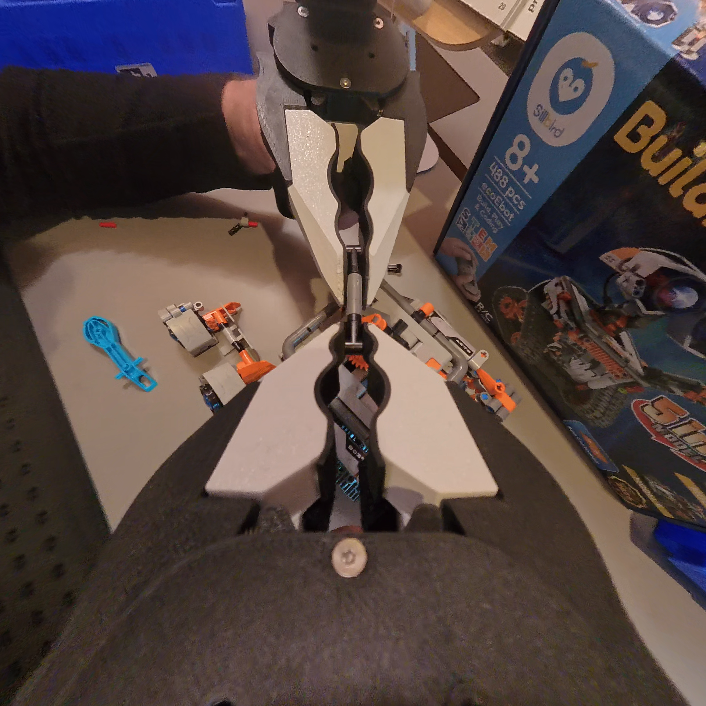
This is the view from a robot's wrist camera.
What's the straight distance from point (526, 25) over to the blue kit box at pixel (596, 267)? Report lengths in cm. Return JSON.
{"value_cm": 16.4}
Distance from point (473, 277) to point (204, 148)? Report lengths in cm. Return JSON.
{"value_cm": 27.3}
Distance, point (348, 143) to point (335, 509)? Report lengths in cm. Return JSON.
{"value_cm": 28.4}
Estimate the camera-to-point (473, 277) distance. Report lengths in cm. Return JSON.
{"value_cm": 29.9}
